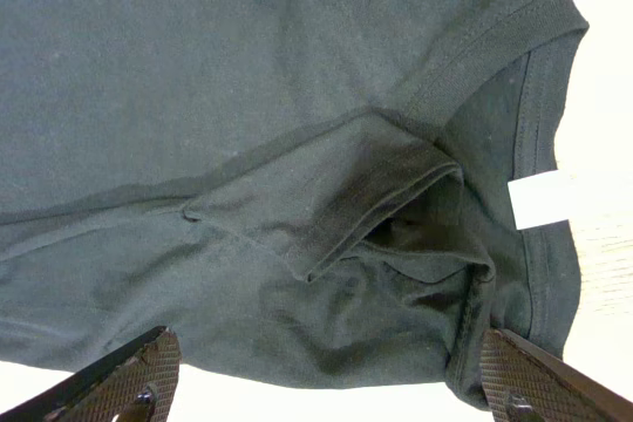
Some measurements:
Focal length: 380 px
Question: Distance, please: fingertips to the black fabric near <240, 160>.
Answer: Close to 16.7 cm.

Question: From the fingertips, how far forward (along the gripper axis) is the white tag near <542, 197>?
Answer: Close to 12.5 cm.

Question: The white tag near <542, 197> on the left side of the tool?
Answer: no

